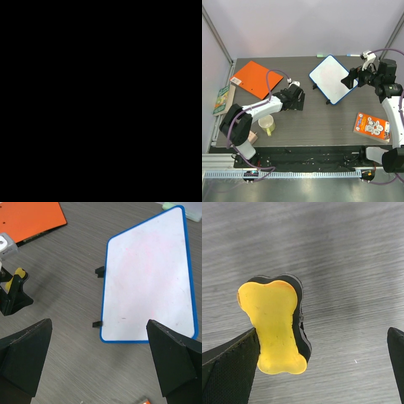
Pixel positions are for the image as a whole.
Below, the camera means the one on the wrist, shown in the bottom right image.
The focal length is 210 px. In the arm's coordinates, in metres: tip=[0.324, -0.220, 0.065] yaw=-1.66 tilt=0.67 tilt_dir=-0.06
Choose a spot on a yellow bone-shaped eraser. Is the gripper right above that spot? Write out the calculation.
Yellow bone-shaped eraser: at (275, 326)
Spot straight below the gripper: (329, 314)
Offset right in the image: about -0.034 m
Offset up in the image: about 0.008 m (measured parallel to the ground, though from here the point appears below the landing spot)
Image right, in the arm's axes = (cos(yaw), sin(yaw)) = (cos(-1.66), sin(-1.66)) = (-0.089, -0.996)
Image up, in the arm's axes = (-sin(yaw), cos(yaw)) = (0.996, -0.089)
Move = offset right * image right + offset up * image up = -0.034 * (-0.089, -0.996) + 0.008 * (0.996, -0.089) = (0.011, 0.033) m
Target = tip + move = (0.324, -0.220) + (0.011, 0.033) = (0.335, -0.187) m
Length of the move = sqrt(0.011^2 + 0.033^2) = 0.035 m
Lined up (within 0.02 m)? 0.035 >= 0.02, so no
